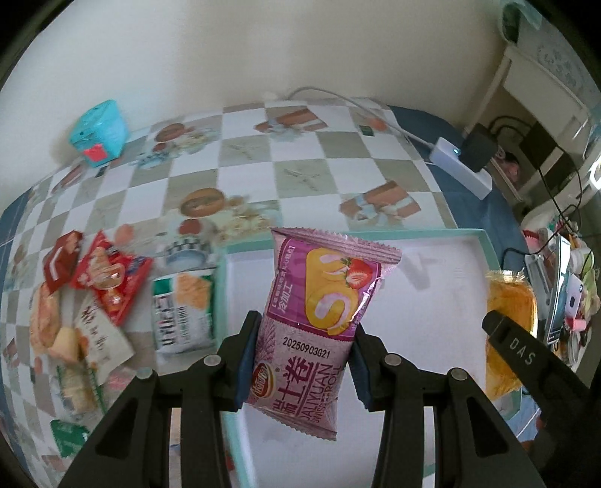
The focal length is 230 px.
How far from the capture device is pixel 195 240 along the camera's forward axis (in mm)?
215

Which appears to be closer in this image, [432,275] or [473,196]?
[432,275]

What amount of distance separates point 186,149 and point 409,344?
0.358 m

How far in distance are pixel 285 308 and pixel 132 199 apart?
26.6 centimetres

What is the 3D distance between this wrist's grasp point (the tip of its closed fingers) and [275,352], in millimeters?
43

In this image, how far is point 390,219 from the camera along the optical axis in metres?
0.241

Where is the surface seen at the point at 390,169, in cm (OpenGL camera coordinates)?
(12.1, 11.8, -27.4)

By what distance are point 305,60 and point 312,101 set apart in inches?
3.01

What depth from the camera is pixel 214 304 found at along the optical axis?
0.169 m

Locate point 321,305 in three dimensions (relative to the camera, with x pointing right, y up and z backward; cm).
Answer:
(0.9, -1.9, -9.1)

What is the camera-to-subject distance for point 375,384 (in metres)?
0.069

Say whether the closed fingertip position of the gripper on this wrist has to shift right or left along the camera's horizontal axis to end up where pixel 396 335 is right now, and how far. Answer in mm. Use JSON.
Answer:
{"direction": "right", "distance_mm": 88}

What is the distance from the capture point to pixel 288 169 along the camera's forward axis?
0.260 meters

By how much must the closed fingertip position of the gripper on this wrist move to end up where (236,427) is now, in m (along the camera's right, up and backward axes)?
(-0.046, -0.091, -0.002)

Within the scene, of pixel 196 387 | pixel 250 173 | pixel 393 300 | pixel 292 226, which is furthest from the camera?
pixel 250 173

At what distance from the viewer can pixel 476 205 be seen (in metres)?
0.271

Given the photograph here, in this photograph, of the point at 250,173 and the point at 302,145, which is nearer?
the point at 250,173

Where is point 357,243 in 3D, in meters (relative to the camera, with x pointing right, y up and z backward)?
(0.027, 0.007, -0.104)

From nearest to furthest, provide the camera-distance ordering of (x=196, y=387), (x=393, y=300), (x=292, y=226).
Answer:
(x=196, y=387) → (x=393, y=300) → (x=292, y=226)

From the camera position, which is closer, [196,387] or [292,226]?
[196,387]

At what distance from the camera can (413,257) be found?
0.222m

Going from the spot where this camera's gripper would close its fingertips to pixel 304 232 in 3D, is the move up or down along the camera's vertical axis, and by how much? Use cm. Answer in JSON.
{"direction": "up", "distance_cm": 4.6}

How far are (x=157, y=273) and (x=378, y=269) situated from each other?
200 millimetres

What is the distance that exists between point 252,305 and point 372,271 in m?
0.121

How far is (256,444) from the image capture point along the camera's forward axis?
0.142m

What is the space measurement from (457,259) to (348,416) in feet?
0.678

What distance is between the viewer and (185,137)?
28.0 cm
